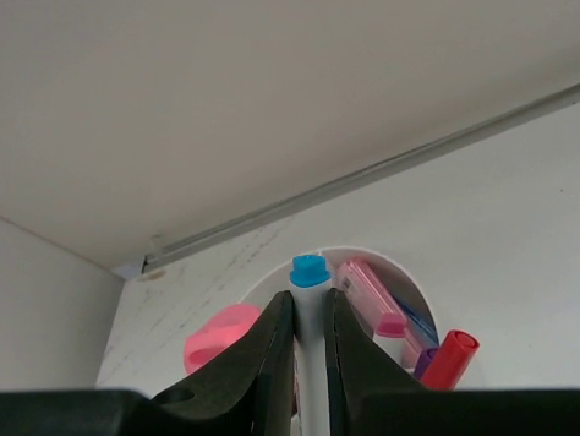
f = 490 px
> Tell me how far into the scene the spot at [537, 99] sits, measured from the camera. (Unit: cm) Number only.
37
> Nearer to camera: the spot at [453, 352], or the spot at [404, 74]?
spot at [453, 352]
> Which one is closer up, the spot at [114, 130] or the spot at [220, 333]?
spot at [220, 333]
